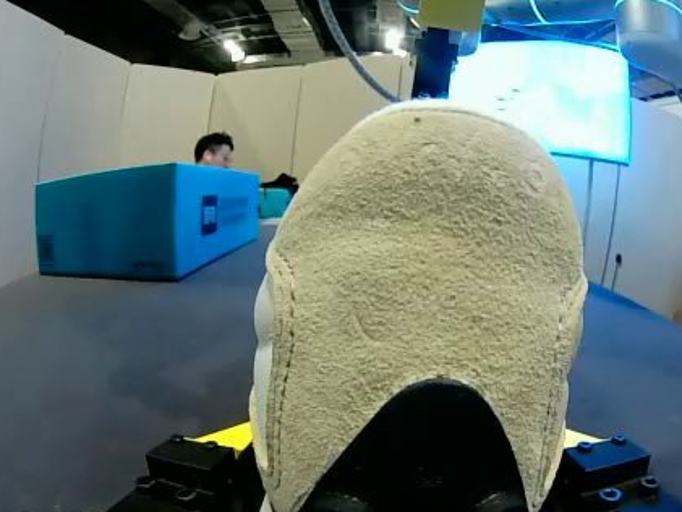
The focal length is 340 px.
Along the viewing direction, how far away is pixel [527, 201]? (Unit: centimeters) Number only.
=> 6.1
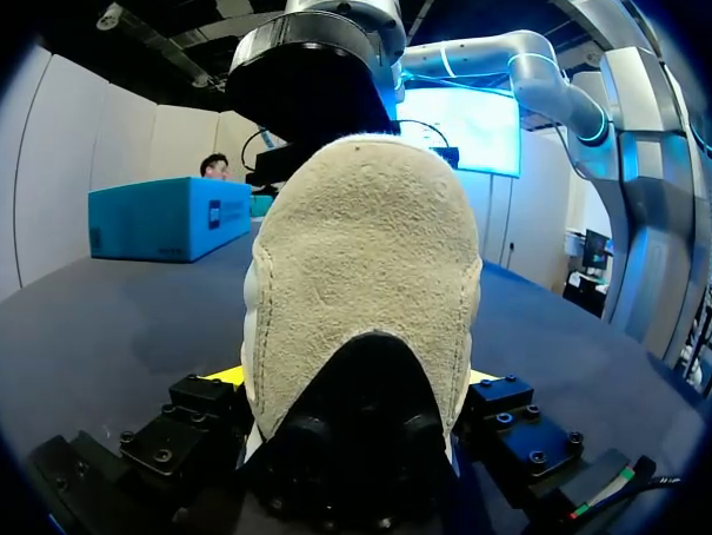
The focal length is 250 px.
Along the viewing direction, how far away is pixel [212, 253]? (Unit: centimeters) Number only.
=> 41.2
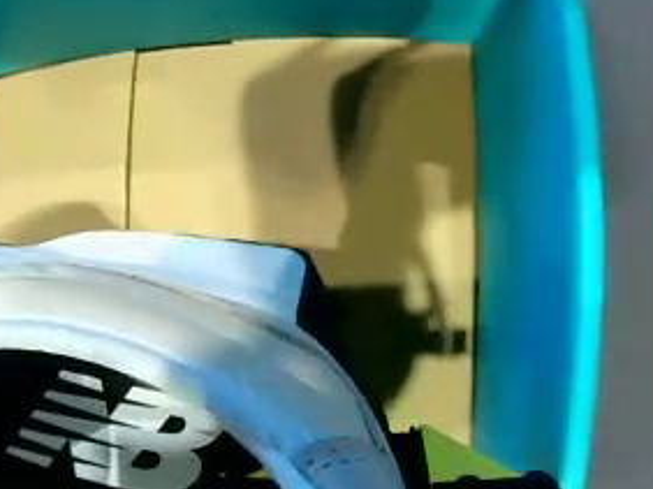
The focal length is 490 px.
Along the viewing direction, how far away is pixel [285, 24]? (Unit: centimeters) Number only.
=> 26.1
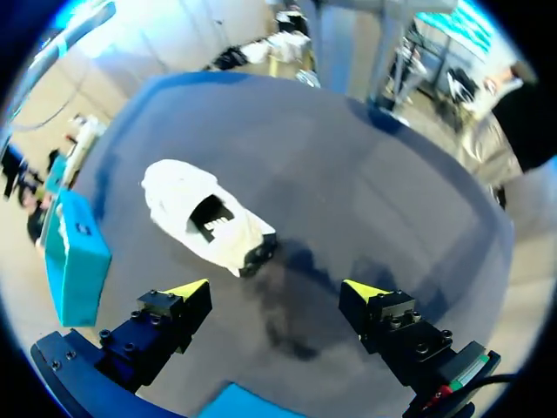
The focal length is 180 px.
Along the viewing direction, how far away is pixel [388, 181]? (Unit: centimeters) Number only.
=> 28.8
